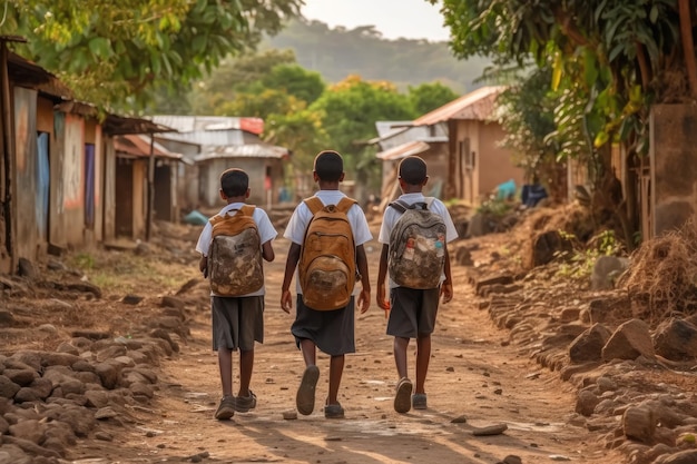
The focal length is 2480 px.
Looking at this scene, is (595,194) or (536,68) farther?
(536,68)

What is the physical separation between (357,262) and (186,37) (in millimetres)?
21898

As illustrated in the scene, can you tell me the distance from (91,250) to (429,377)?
82.9 feet

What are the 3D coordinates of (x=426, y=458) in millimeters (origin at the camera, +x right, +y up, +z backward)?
(392, -1135, -12411)

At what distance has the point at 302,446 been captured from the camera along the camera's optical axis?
13.2 metres

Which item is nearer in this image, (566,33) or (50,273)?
(566,33)

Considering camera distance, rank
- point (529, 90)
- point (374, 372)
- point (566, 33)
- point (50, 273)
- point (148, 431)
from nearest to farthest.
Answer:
point (148, 431) < point (374, 372) < point (566, 33) < point (50, 273) < point (529, 90)

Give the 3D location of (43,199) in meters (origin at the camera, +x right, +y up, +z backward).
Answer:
(-4.48, 0.47, -36.51)

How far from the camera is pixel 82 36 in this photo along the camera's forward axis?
1311 inches

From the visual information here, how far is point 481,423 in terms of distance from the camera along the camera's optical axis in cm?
1467

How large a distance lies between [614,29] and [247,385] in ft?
34.7

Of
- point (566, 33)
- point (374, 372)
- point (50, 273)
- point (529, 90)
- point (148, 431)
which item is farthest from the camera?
point (529, 90)

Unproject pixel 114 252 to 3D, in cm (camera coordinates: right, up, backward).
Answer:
(-433, -37, -4589)

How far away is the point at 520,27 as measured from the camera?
89.5ft

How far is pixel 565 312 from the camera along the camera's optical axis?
2430cm

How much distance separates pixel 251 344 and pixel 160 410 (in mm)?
939

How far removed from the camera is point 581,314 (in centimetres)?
2330

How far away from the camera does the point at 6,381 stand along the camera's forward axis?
1476cm

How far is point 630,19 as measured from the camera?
987 inches

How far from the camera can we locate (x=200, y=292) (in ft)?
110

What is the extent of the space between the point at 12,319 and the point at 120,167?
123 feet

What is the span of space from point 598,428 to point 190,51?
77.2 ft

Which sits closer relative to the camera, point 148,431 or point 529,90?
point 148,431
